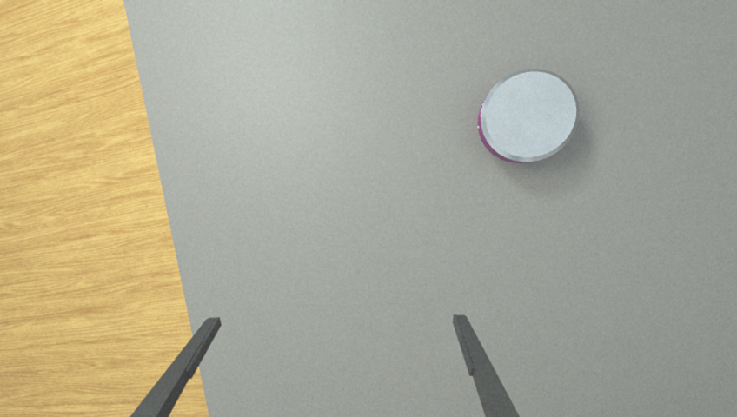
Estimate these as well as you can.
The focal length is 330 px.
<question>If I'm looking through this camera, how far away is the can seen at (528, 115)? Reply in plain English.</question>
<answer>The can seen at (528, 115) appears at a camera distance of 301 mm.</answer>
<question>Is pixel (654, 163) set back farther from the camera than pixel (82, 119)? (Y/N)</question>
<answer>N.</answer>
<question>how far is it pixel (4, 351) to the can seen at (528, 115)
Reply in plain English.</question>
<answer>The real-world distance between pixel (4, 351) and the can seen at (528, 115) is approximately 2143 mm.</answer>
